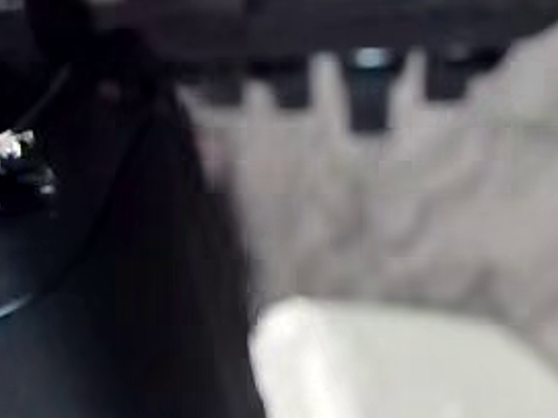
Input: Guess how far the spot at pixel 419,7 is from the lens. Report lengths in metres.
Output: 0.06 m.
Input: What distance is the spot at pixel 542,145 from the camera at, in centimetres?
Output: 98 cm.
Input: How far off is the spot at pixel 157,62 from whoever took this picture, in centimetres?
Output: 7 cm.
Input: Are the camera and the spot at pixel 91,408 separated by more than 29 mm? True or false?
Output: True.
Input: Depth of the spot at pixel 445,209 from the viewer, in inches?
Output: 46 in.
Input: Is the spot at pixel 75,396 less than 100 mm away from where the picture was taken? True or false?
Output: True.
